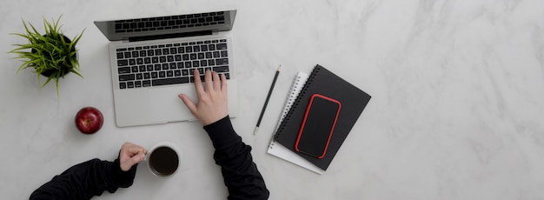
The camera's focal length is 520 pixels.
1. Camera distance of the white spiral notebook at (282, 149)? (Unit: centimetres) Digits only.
128
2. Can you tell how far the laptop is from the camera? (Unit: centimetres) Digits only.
124
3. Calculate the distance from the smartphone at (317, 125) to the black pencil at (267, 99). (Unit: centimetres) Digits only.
14
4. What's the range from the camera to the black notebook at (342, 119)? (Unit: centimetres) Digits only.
129
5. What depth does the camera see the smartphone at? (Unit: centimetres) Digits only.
127
